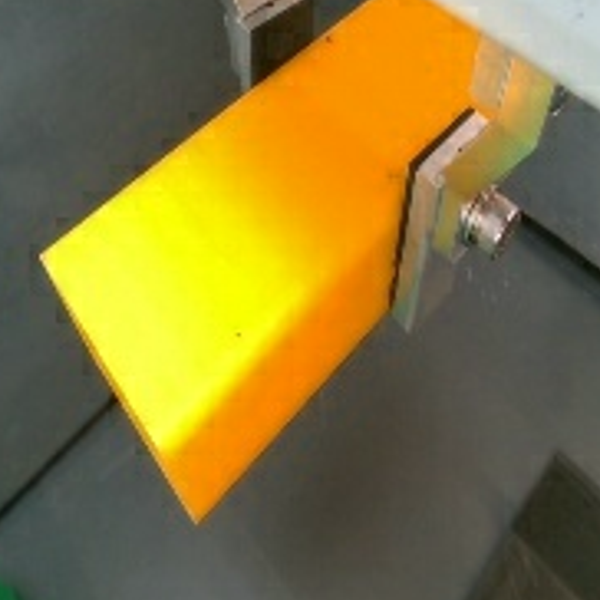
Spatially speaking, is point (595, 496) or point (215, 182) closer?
point (215, 182)

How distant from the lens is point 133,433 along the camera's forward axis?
1.034 ft

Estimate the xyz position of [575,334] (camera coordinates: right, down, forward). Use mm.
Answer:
(176, 17, 325)

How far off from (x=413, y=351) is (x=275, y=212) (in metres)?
0.23

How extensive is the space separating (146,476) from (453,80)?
242 millimetres

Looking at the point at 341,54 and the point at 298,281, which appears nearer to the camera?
the point at 298,281

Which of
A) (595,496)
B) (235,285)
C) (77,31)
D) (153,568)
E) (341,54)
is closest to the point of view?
(235,285)

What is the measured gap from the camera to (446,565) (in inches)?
10.57

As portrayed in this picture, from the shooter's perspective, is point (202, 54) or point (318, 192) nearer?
point (318, 192)

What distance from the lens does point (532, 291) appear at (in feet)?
1.12

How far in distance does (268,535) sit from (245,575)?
2.0cm

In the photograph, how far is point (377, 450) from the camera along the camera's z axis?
0.984 ft

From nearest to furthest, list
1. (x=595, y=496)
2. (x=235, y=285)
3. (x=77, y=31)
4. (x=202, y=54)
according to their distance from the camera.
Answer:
(x=235, y=285) < (x=595, y=496) < (x=77, y=31) < (x=202, y=54)

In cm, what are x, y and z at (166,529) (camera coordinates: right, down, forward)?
(-7.5, 9.7, 28.7)

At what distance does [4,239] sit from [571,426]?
1.095 ft

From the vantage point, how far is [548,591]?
253mm

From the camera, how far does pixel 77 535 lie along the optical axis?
28.9 cm

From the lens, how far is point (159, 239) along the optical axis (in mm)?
117

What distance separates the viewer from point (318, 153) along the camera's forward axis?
129mm

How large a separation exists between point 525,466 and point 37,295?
0.29 meters

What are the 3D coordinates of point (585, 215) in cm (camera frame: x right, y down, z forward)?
(18.9, -4.2, 33.9)

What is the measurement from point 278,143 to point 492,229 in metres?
0.05

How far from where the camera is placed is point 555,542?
25.5 cm
